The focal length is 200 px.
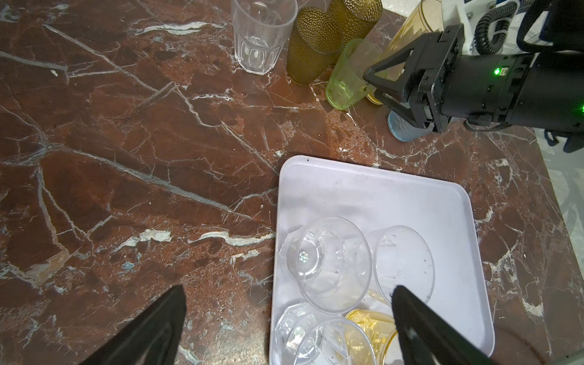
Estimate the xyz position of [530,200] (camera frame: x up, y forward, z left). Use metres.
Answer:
(-0.042, 0.485, -0.567)

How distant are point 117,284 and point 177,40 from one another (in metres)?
0.31

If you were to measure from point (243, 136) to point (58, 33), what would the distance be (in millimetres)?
248

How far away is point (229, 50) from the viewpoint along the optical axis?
1.058ft

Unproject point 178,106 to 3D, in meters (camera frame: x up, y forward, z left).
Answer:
(0.095, 0.278, 0.153)

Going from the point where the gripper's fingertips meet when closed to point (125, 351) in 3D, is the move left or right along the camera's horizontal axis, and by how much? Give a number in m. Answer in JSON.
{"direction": "left", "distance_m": 0.048}

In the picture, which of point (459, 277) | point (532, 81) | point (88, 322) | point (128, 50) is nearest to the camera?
point (532, 81)

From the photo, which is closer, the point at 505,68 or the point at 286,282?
the point at 505,68

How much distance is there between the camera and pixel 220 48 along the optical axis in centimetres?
31.8

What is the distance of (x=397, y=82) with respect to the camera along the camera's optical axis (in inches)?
8.90

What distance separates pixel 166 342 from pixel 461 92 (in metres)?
0.29

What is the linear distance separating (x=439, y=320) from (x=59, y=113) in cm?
37.6

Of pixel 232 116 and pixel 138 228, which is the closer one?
pixel 138 228

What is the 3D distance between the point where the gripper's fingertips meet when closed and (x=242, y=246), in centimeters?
18.1

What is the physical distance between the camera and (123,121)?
9.95 inches

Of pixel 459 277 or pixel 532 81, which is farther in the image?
pixel 459 277

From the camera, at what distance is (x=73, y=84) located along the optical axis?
0.24m

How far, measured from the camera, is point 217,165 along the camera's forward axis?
27.6cm

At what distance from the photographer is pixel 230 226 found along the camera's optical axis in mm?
263

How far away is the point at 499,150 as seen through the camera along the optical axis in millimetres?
494

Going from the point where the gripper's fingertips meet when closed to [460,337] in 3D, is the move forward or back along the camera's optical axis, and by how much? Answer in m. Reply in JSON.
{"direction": "back", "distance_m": 0.028}

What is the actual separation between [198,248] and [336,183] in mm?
212

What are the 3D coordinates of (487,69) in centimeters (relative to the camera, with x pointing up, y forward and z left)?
(9.6, 18.8, -18.1)

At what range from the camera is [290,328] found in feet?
0.83

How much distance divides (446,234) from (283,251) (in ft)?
1.01

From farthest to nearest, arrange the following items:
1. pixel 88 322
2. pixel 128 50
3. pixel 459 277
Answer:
1. pixel 459 277
2. pixel 128 50
3. pixel 88 322

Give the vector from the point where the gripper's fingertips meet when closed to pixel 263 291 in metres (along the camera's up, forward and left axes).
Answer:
(-0.078, 0.164, 0.033)
